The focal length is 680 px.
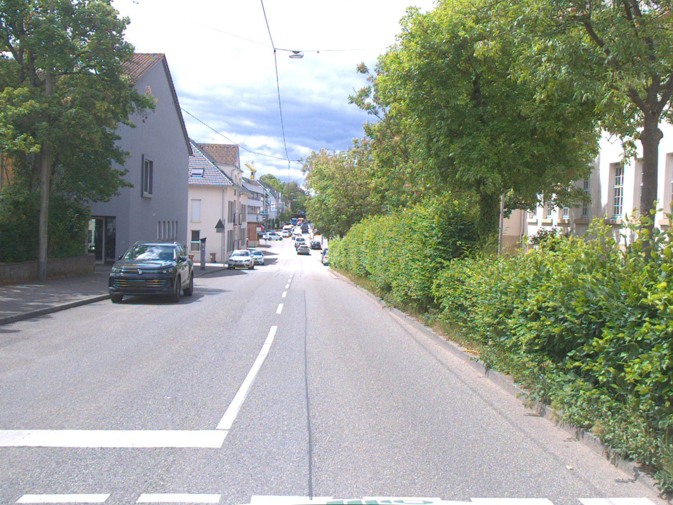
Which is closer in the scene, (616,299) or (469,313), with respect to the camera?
(616,299)

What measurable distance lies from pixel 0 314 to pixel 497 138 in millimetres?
9841

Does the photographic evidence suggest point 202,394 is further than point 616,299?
Yes

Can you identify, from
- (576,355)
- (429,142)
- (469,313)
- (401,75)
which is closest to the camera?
(576,355)

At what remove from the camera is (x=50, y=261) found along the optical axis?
26114 mm

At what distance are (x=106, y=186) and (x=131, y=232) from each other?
5384 millimetres

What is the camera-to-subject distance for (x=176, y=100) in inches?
1935

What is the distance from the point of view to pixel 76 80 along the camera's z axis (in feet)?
77.4

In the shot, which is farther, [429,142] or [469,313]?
[429,142]

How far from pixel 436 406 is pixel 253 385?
2.02m

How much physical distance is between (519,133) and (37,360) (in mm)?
8050

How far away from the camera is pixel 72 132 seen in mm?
25516

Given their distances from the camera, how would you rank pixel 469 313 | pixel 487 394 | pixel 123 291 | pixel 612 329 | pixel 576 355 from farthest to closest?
pixel 123 291 > pixel 469 313 > pixel 487 394 > pixel 576 355 > pixel 612 329

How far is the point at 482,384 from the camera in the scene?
8.06 meters

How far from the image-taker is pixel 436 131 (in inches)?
475

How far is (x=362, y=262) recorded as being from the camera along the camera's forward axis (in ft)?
91.4

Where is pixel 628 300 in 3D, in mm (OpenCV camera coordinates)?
(2182, 343, 5048)

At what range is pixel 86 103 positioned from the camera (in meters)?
24.6

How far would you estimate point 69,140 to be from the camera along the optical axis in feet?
88.8

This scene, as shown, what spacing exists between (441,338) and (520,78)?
537 cm

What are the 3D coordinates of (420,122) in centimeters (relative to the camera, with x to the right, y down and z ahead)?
(177, -258, 1416)

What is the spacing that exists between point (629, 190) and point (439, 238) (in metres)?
18.5

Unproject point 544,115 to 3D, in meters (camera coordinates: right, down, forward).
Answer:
(3.49, -2.19, 11.32)
